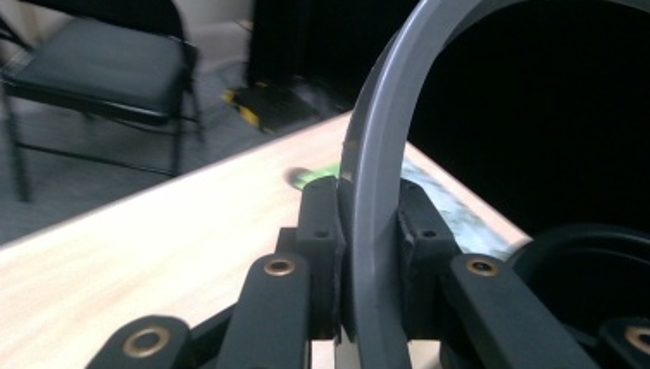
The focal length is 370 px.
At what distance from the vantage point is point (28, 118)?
1.313m

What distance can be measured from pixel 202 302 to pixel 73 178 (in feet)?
3.459

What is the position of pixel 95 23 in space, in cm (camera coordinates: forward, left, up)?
(108.7, 67.6, 47.6)

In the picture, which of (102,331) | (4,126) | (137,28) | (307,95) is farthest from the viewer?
(307,95)

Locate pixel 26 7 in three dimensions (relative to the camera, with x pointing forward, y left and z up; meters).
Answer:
(1.119, 0.905, 0.537)

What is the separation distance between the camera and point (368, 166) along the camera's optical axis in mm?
87

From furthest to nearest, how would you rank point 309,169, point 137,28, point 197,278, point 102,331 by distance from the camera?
point 137,28 → point 309,169 → point 197,278 → point 102,331

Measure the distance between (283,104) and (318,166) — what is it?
121.2 centimetres

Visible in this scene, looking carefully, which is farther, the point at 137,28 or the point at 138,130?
the point at 138,130

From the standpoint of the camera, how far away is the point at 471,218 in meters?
0.606

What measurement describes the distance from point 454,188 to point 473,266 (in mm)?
606

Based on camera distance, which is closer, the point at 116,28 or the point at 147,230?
the point at 147,230

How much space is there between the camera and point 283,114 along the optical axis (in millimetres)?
1692

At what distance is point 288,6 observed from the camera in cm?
144.8

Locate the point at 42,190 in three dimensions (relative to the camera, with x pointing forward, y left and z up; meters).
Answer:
(1.129, 0.865, -0.019)

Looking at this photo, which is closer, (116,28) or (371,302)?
(371,302)

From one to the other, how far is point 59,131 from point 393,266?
1.572 metres

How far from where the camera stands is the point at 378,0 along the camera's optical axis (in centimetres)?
140.3

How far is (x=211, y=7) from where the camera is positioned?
158.1cm

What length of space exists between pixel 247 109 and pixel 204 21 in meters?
0.417

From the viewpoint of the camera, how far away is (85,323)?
35.0 cm

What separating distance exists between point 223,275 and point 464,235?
0.364 m

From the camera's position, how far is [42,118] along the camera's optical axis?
4.370 feet
